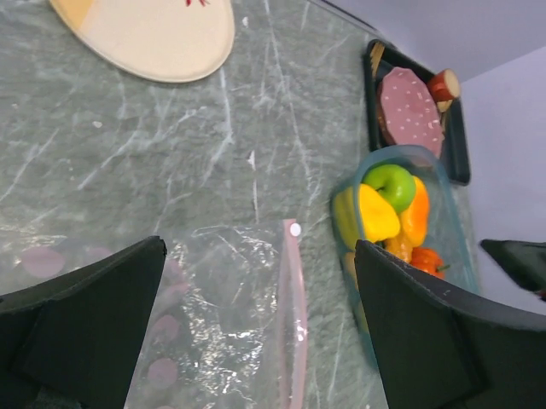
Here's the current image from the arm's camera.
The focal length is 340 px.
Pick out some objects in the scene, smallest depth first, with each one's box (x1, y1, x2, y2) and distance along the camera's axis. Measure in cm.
clear plastic mat: [0, 220, 307, 409], 36.7 cm
white cutting board: [50, 0, 235, 83], 37.1 cm
yellow bell pepper: [333, 184, 400, 249], 44.7 cm
green apple: [363, 164, 416, 213], 48.0 cm
orange bell pepper: [411, 247, 449, 279], 52.6 cm
orange bell pepper: [400, 176, 430, 247], 53.6 cm
blue plastic bin: [330, 145, 479, 366], 60.1 cm
pink salami slice: [378, 67, 444, 158], 64.6 cm
black tray: [363, 40, 471, 186], 75.6 cm

